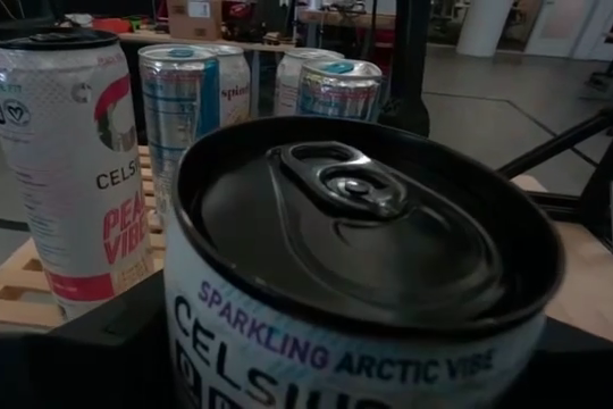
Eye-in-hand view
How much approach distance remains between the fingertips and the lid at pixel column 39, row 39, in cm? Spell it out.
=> five centimetres
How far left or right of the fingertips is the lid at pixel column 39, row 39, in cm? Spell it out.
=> ten centimetres left
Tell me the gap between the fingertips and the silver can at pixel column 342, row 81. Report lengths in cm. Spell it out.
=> fourteen centimetres
